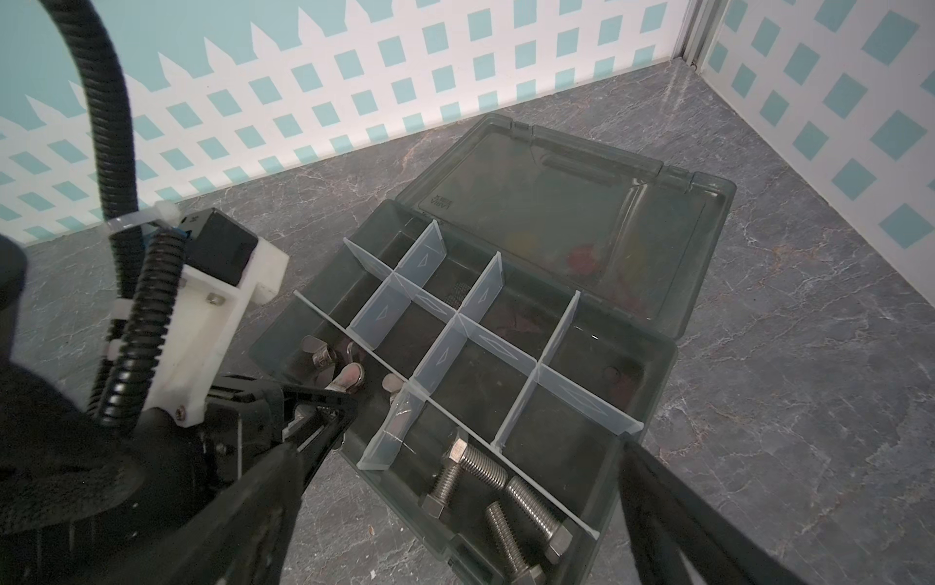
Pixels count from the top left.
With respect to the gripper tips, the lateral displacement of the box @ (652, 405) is 12.9 cm right.
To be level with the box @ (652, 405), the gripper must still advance 9.5 cm.
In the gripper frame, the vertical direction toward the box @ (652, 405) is down.
